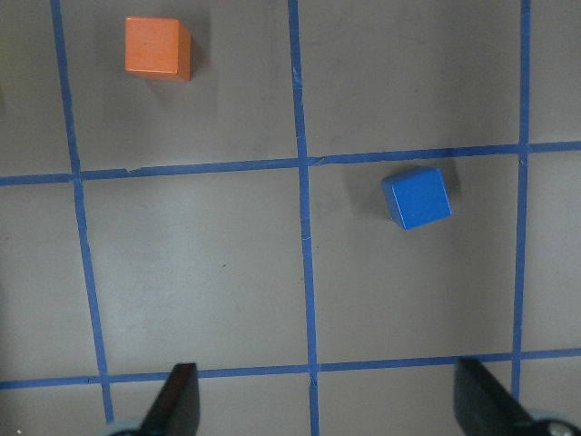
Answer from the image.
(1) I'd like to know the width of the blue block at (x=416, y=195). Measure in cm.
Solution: 5.7cm
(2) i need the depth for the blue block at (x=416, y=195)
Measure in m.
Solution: 0.410m
